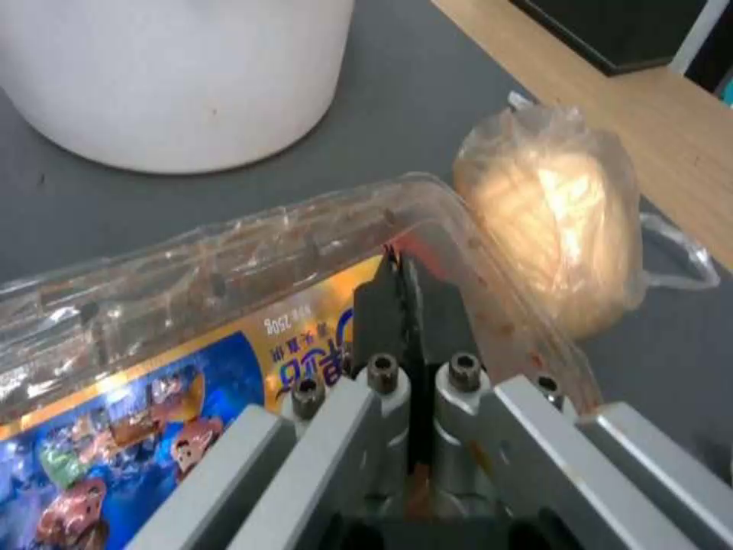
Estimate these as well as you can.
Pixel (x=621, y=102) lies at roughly 32.4 centimetres from the camera.
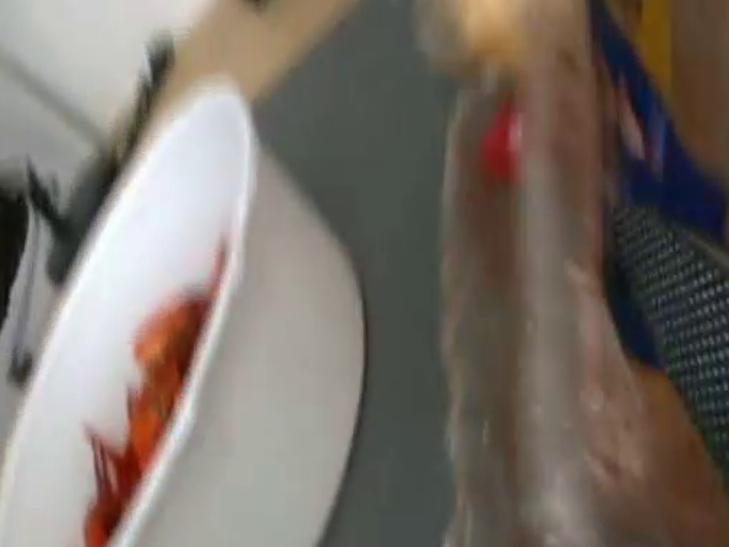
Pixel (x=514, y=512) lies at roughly 22.2 centimetres from the camera.
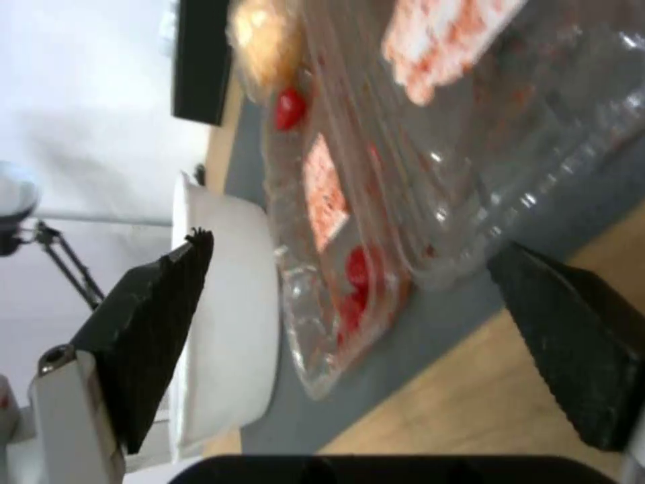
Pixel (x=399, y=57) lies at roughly 15.3 centimetres from the camera.
